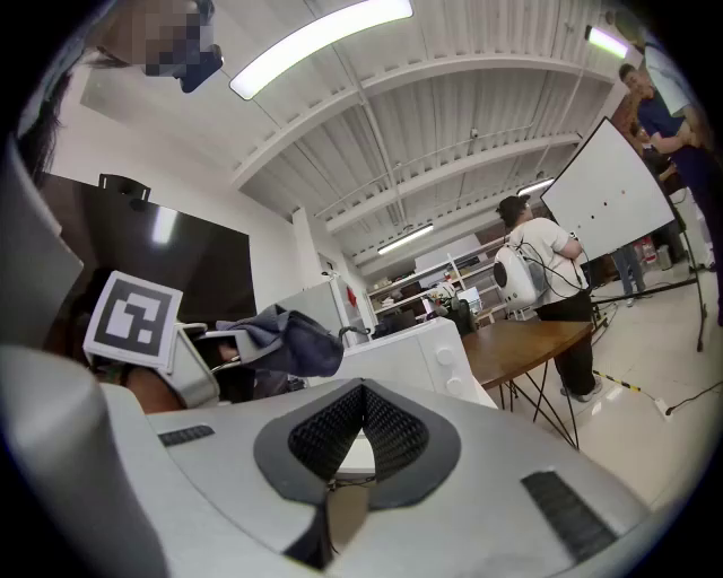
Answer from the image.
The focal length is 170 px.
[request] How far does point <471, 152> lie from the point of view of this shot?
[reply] 1.972 m
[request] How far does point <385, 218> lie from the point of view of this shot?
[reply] 3.144 m
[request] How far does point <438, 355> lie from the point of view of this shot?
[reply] 0.365 m
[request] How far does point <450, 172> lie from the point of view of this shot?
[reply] 2.114 m
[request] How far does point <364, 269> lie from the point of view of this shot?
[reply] 4.387 m
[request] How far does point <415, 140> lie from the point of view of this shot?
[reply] 1.662 m
